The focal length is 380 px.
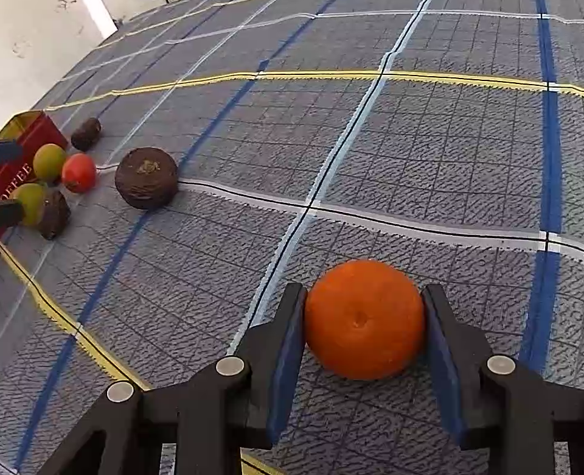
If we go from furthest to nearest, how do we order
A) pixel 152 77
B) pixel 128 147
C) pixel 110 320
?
pixel 152 77 > pixel 128 147 > pixel 110 320

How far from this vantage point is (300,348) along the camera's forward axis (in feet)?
0.339

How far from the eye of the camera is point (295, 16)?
13.02 inches

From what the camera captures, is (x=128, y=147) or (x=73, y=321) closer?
(x=73, y=321)

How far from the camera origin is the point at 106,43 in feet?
2.189

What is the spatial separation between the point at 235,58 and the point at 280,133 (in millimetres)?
146

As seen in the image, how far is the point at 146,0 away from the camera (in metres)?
1.347

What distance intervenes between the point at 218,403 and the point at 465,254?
103 mm

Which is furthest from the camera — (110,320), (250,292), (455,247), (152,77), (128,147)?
(152,77)

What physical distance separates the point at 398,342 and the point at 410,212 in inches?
2.71

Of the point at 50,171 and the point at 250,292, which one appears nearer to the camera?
the point at 250,292

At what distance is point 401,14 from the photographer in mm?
265

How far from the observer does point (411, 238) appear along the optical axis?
14.3cm

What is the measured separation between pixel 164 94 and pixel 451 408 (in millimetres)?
342

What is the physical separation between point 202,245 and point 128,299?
5.1cm

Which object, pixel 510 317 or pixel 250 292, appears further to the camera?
pixel 250 292

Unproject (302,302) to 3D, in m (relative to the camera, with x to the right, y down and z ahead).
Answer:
(0.003, 0.019, 0.111)

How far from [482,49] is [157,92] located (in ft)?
0.963

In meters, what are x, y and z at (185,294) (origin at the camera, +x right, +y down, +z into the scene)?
(-0.050, 0.027, 0.169)

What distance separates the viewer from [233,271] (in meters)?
0.166

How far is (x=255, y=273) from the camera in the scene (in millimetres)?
162

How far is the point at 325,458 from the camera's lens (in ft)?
0.352

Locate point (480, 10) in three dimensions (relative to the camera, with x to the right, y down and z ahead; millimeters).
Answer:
(146, -183, 233)
